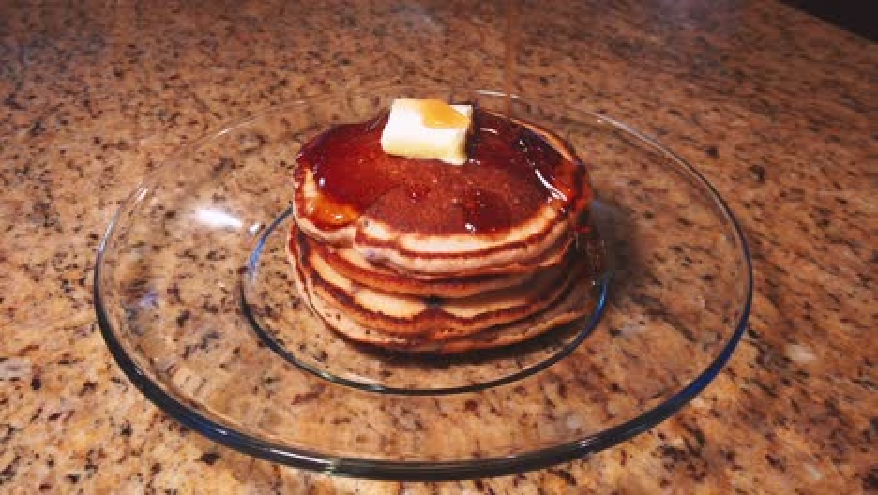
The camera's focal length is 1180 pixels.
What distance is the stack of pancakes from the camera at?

~0.448 metres.

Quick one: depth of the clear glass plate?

~0.426 metres.

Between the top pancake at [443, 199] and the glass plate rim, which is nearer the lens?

The glass plate rim.

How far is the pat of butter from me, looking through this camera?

~0.466 metres.

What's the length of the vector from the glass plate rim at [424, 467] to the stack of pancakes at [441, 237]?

~0.095 metres.

